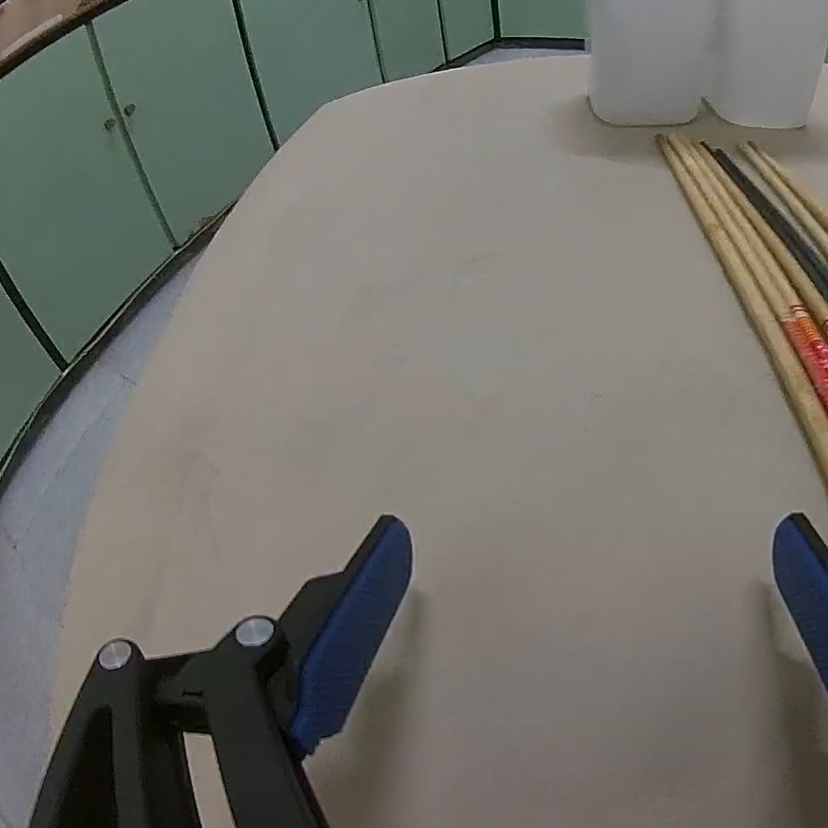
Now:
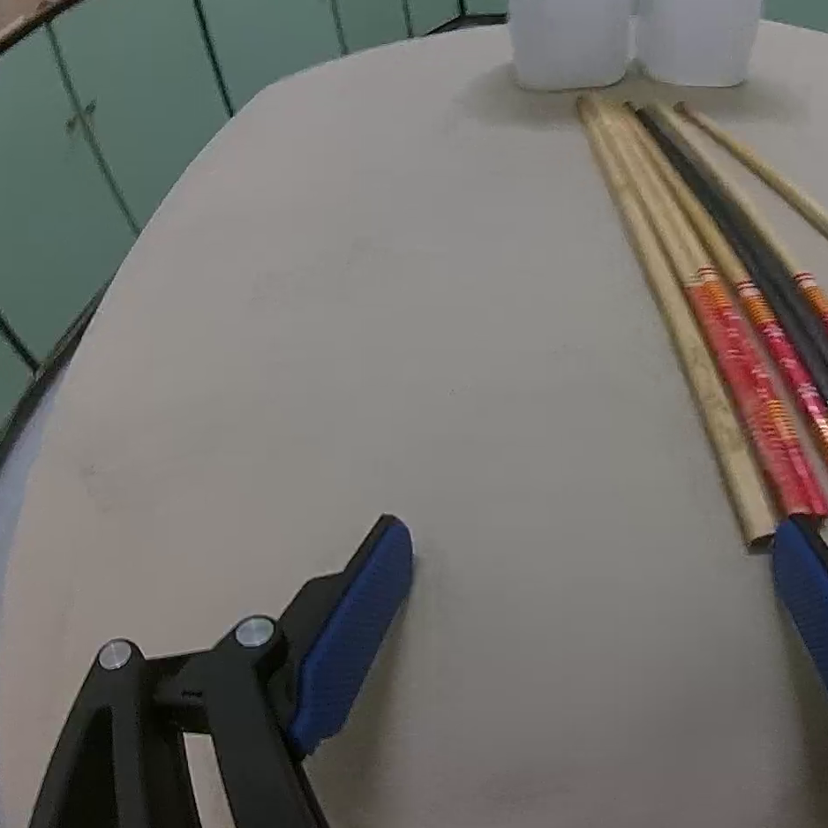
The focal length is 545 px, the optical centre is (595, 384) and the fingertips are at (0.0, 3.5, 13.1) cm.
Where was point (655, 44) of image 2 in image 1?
[726, 85]
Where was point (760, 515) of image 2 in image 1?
out of view
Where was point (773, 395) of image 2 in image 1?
out of view
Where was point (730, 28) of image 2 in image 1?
[800, 74]
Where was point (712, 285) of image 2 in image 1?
[804, 321]
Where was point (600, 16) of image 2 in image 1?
[680, 57]
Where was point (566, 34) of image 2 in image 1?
[648, 74]
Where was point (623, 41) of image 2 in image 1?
[699, 82]
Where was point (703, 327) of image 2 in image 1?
[801, 358]
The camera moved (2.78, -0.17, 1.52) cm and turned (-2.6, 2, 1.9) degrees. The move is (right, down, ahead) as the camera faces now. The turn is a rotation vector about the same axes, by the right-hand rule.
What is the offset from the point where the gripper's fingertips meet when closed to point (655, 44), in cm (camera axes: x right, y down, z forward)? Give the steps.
Match in image 1: (726, 85)
Lens distortion: too large to triangulate
Depth ≈ 24.9 cm
Right of the camera ≈ 3.2 cm
Down from the camera ≈ -18.2 cm
Offset = (right, down, depth) - fingertips = (3.2, -18.2, 24.9) - (0.0, 3.5, 13.1) = (3.2, -21.7, 11.8) cm
Between the fingers? no
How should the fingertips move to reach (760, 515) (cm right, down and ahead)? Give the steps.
Match in image 1: out of view, so can't triangulate
Depth ≈ 11.1 cm
Right of the camera ≈ 3.6 cm
Down from the camera ≈ 2.8 cm
Offset = (right, down, depth) - fingertips = (3.6, 2.8, 11.1) - (0.0, 3.5, 13.1) = (3.6, -0.7, -2.0) cm
Between the fingers? maybe
